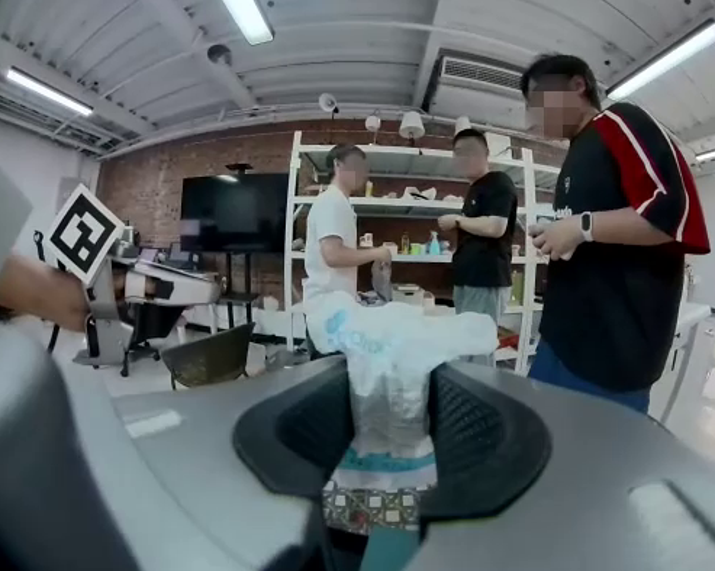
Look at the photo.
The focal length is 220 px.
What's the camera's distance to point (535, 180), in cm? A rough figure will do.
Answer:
158 cm
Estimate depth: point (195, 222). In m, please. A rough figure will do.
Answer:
1.82 m
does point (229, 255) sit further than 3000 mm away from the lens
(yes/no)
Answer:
no
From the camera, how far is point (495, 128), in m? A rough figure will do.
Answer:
1.67 m
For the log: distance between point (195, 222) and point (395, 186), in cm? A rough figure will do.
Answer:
198 cm
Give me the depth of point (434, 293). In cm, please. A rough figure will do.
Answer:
203 cm
